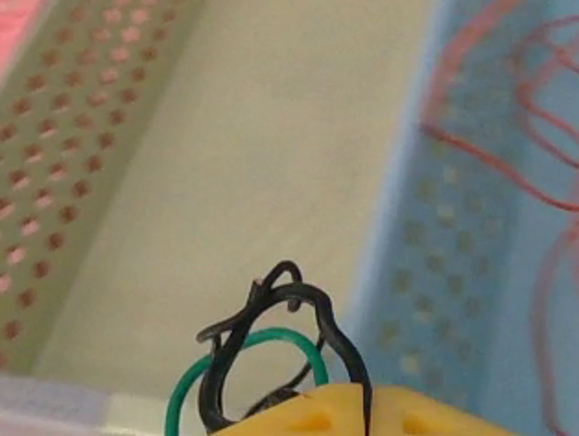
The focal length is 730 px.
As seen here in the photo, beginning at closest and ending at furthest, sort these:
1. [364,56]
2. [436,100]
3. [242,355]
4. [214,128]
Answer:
[436,100] → [242,355] → [364,56] → [214,128]

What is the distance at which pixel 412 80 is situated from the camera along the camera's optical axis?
0.21m

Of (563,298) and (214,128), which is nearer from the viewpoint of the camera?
(563,298)

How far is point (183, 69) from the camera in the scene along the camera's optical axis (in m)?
0.42

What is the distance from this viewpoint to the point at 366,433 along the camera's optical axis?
79mm

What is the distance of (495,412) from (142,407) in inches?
4.24

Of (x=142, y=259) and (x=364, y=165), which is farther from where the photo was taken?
(x=142, y=259)

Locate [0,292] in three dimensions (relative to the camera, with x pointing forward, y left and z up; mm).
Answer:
(333, 125, -32)

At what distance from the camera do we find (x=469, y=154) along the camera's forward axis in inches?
8.97

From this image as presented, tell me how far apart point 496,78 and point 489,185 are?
40mm

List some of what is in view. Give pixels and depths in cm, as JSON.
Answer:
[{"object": "blue basket", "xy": [461, 204], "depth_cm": 22.2}]

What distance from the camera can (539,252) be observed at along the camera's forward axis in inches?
9.75

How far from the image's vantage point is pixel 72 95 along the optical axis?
0.37m

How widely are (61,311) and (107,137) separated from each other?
3.58 inches

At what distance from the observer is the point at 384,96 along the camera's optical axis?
0.33 m

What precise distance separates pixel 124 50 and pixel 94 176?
7.1cm

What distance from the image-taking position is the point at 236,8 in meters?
0.42

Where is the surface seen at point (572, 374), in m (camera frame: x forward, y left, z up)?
(0.221, -0.088, -0.048)
